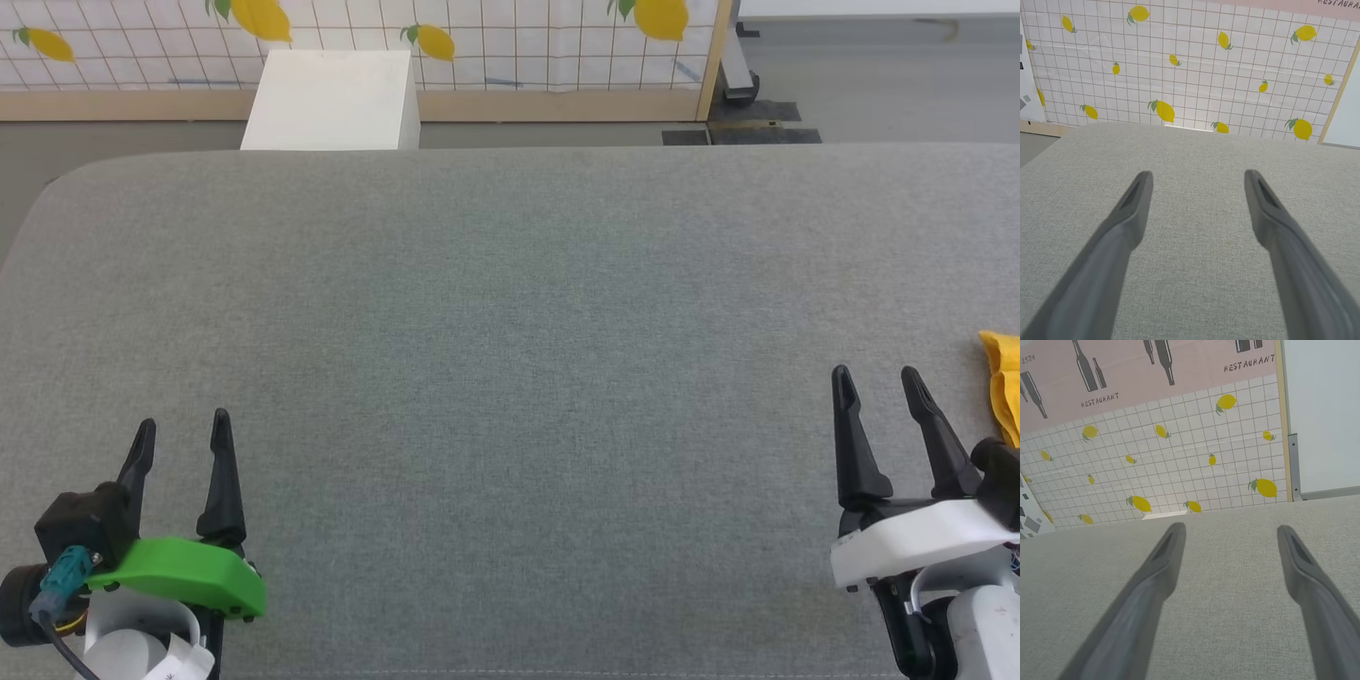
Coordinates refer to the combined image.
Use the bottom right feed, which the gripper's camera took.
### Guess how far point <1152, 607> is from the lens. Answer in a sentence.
Point <1152, 607> sits about 0.076m away.

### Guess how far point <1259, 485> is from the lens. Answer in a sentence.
Point <1259, 485> sits about 0.944m away.

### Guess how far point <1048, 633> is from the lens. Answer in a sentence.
Point <1048, 633> sits about 0.308m away.

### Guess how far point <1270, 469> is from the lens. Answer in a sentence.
Point <1270, 469> sits about 0.900m away.

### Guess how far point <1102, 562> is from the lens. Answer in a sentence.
Point <1102, 562> sits about 0.418m away.

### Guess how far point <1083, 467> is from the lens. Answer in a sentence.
Point <1083, 467> sits about 1.140m away.

